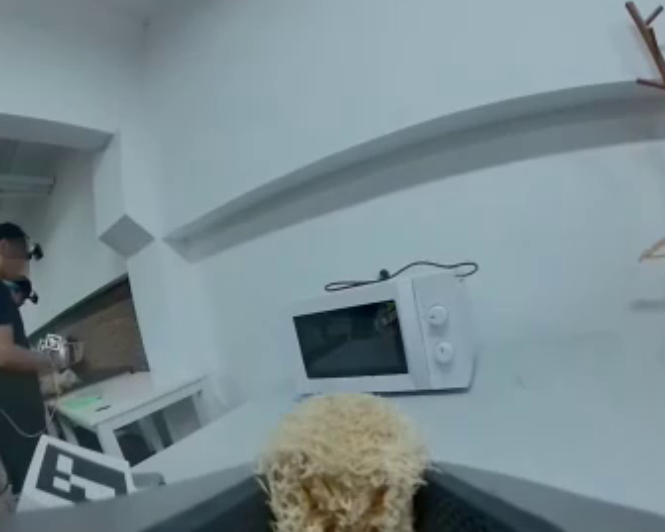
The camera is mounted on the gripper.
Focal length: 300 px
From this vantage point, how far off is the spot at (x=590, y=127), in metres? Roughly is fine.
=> about 0.77 metres
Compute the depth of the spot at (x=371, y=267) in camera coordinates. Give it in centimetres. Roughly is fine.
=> about 112 centimetres
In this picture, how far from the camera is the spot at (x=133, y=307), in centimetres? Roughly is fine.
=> about 196 centimetres
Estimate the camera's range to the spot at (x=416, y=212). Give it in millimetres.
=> about 1045 millimetres
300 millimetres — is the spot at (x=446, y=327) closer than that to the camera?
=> no
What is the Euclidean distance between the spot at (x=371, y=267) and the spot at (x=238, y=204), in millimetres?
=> about 657 millimetres
